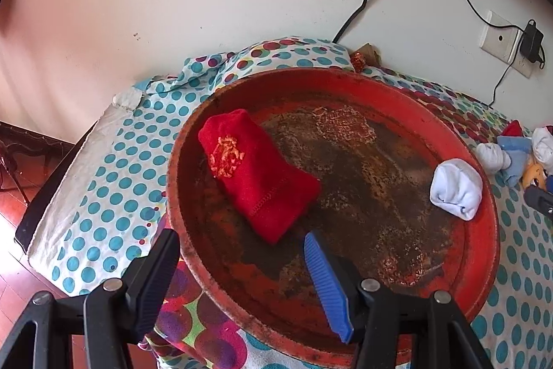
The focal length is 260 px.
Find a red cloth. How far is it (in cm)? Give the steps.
Pixel: (267, 188)
Opposite edges: (203, 126), (298, 217)
Apparent size = √((298 − 203)² + (217 − 126)²) = 132 px
Actual size ≈ 9.7 cm
Depth = focal length × actual size ÷ apparent size = 260 × 9.7 ÷ 132 = 19.1 cm
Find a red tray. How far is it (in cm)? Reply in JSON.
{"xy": [373, 146], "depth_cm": 26.8}
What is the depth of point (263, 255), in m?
0.187
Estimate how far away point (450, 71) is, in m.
0.367
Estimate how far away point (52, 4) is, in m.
0.496
